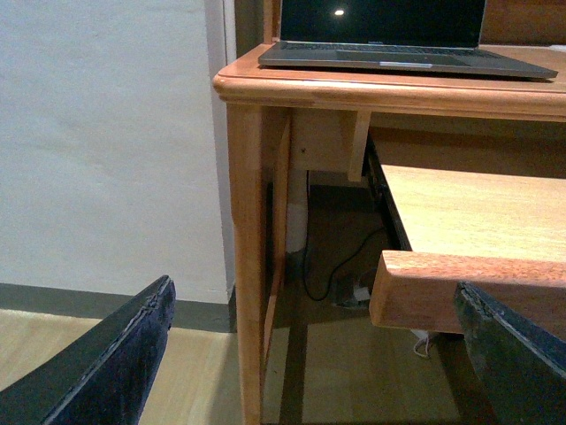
**Question:** How far is the desk leg located at column 246, row 266 from me, looking through this camera (cm)?
**Answer:** 46.2

**Question:** I need to know: is the spot at column 392, row 161 over 10 cm from the camera? Write 1 for yes and 0 for no.
**Answer:** 1

**Question:** the spot at column 71, row 99 vs the spot at column 404, row 157, which is further away
**Answer:** spot at column 71, row 99

**Question:** How far off is the spot at column 451, row 186 from whoever took this picture (cm)?
**Answer:** 32.5

**Question:** Could you estimate how far the spot at column 110, row 88 is from the camera (cm)?
**Answer:** 63.1

